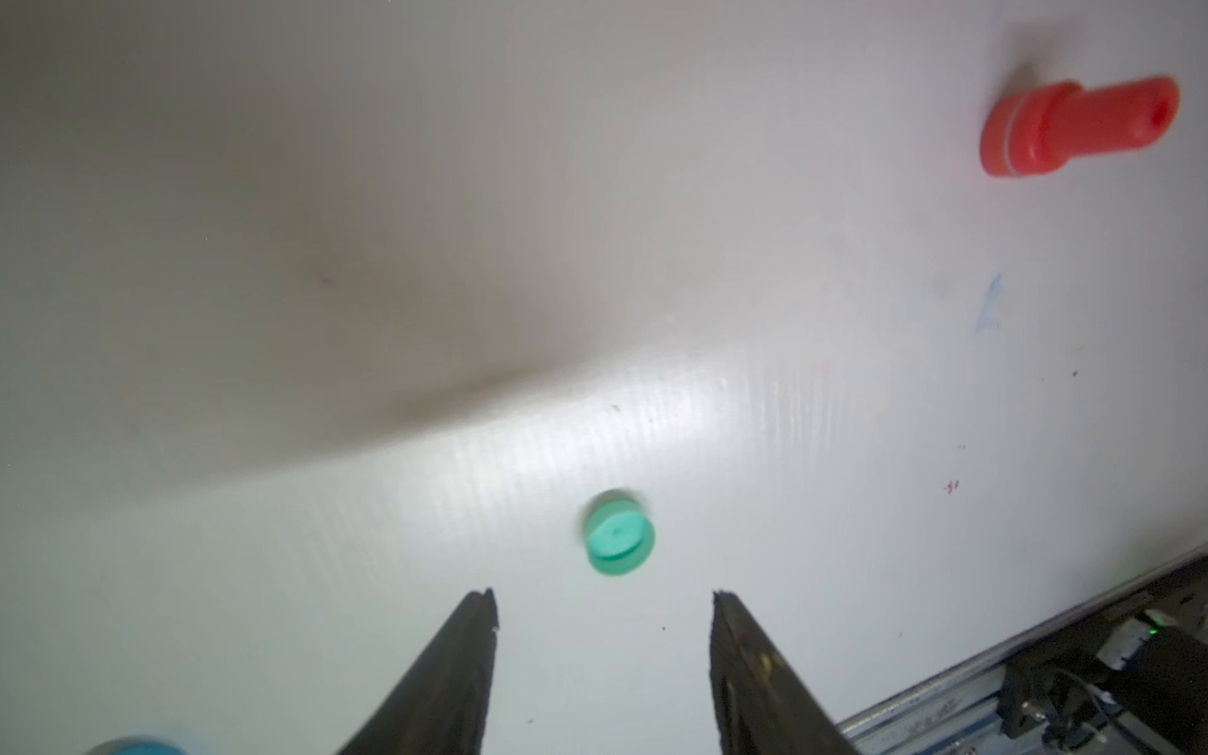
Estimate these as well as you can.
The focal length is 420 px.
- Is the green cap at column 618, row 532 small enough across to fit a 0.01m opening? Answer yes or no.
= No.
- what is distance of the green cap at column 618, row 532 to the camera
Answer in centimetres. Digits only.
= 15.6
